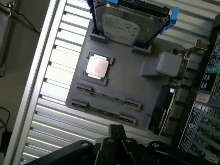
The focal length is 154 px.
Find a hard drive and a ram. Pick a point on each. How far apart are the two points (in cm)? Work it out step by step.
Hard drive: pixel (123, 23), depth ≈ 23.0 cm
Ram: pixel (103, 112), depth ≈ 34.8 cm
Difference across the image ≈ 15.8 cm
Depth difference = 34.8 - 23.0 = 11.8 cm
Straight-line distance = √(difference across the image² + depth difference²) = √(15.8² + 11.8²) = 19.7 cm
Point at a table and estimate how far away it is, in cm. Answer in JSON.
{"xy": [53, 72], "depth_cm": 35.3}
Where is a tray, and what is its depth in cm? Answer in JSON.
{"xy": [123, 84], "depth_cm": 34.2}
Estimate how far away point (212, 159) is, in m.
0.259
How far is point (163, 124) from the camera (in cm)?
27.1
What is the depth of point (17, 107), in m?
1.203
